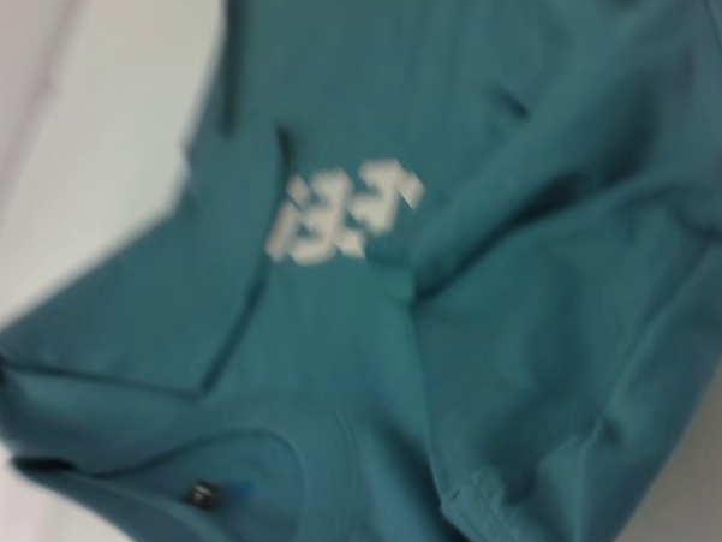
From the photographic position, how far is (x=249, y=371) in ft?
1.368

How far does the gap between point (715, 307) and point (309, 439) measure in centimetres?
19.6

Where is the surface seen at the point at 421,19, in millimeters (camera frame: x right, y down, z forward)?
(35, -148, 431)

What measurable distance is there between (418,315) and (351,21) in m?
0.238

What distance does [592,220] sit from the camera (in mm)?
296

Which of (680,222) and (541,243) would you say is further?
(541,243)

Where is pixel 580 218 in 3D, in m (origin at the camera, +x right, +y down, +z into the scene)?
(0.090, -0.022, 0.299)

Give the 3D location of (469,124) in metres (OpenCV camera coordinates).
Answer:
(0.055, -0.075, 0.372)

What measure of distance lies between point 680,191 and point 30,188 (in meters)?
0.719

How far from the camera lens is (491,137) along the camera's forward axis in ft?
1.174

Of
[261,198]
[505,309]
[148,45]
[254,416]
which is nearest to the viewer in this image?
[505,309]

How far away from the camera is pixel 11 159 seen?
0.893 meters

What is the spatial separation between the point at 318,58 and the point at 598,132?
0.805 feet

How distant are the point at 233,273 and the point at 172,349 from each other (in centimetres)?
6.2

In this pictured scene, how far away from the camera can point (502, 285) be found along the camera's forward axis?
313 mm

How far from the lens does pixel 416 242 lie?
35.2 cm

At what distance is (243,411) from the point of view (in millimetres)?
402

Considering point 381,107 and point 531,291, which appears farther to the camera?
point 381,107

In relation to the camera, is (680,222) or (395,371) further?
(395,371)

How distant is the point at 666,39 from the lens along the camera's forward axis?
0.300m

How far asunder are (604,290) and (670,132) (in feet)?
0.222

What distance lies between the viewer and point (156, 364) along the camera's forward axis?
0.462 m

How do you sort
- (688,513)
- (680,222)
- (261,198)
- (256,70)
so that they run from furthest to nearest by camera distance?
(256,70) > (261,198) > (680,222) > (688,513)
